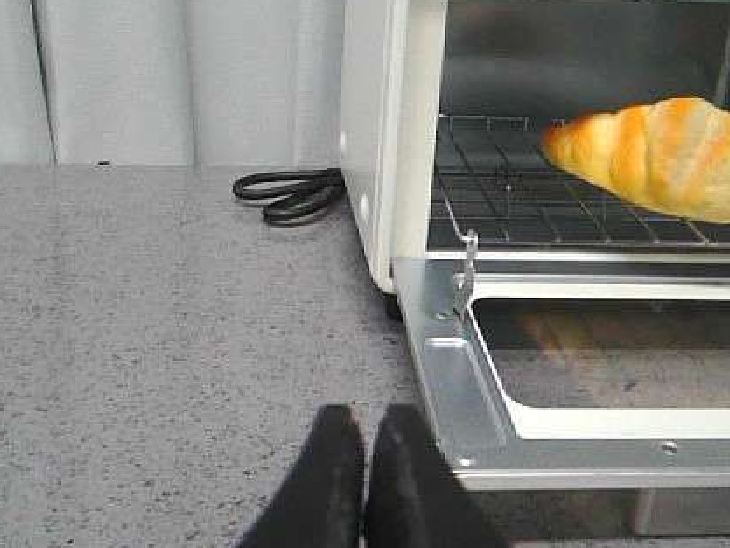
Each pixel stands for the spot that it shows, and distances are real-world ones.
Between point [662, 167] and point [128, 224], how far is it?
33.5cm or so.

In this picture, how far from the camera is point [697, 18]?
That's 59.6cm.

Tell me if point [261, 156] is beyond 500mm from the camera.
Yes.

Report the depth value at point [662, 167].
40.7cm, roughly.

